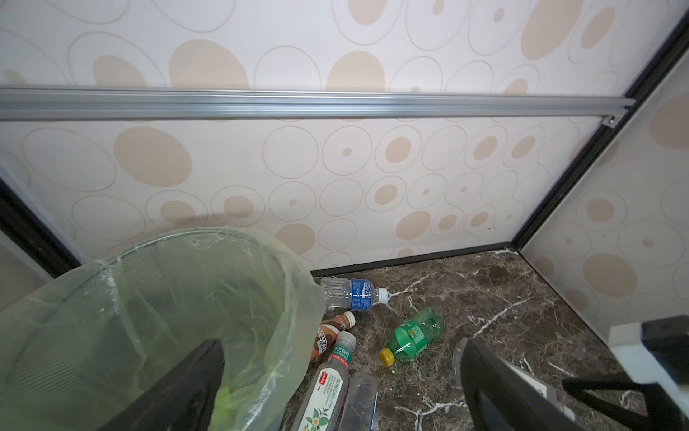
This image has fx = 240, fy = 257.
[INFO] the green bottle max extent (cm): 16
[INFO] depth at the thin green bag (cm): 29
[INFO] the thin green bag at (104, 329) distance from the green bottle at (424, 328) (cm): 52
